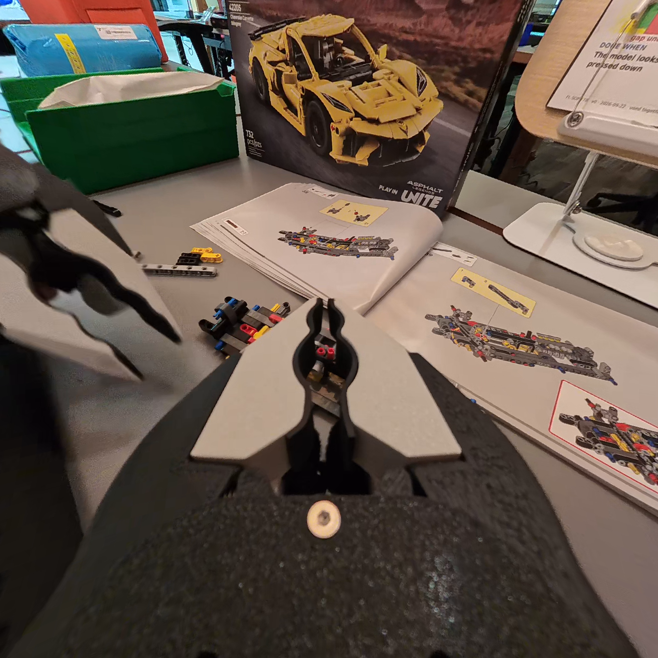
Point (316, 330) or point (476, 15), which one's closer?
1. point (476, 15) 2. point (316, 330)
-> 2.
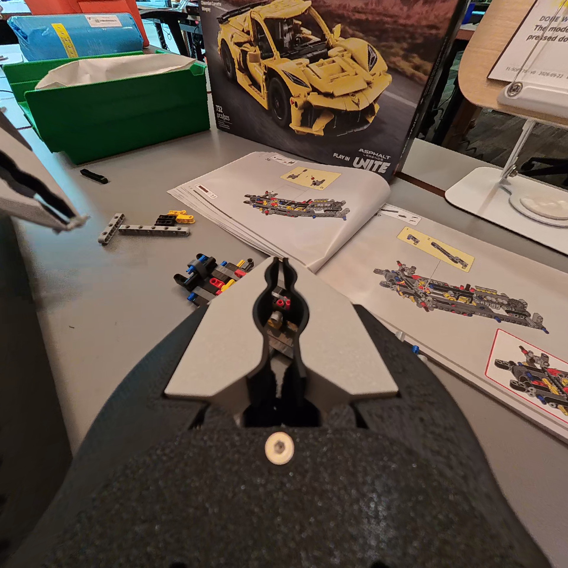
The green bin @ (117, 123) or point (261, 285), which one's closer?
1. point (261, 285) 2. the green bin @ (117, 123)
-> 1.
